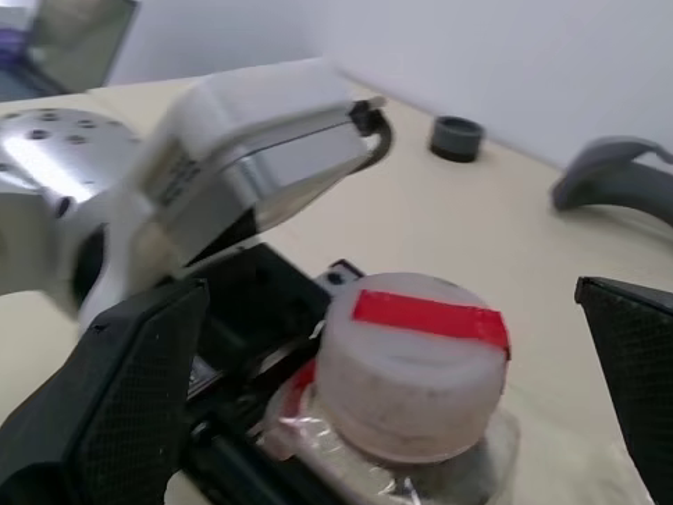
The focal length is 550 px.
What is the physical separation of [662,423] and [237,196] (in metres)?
0.080

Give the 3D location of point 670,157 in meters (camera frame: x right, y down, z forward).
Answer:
(0.325, -0.092, 0.525)

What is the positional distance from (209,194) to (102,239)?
0.256 ft

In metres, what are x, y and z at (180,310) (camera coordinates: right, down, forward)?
(-0.025, 0.009, 0.087)

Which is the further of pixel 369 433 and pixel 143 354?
pixel 369 433

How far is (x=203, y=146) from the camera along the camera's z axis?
0.338 feet

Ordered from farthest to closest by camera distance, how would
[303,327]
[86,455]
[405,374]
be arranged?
1. [303,327]
2. [405,374]
3. [86,455]

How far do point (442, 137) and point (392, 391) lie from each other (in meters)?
0.593

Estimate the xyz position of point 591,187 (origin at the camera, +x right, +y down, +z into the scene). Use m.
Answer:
(0.261, -0.067, 0.556)

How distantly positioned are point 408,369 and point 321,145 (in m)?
0.050

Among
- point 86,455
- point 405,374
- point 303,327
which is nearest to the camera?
point 86,455

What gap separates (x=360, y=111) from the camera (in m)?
0.143

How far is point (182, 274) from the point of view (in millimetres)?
142

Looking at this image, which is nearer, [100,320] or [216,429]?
[100,320]

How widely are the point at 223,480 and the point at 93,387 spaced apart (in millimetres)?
71

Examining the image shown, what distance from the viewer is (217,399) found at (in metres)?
0.133

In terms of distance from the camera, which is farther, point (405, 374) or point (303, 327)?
point (303, 327)

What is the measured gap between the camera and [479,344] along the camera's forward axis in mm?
110

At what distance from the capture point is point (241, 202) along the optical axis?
106mm

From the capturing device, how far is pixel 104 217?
16.9 cm

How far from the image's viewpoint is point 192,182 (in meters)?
0.110

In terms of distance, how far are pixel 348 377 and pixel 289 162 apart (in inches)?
1.76

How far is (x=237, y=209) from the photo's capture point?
0.108 m
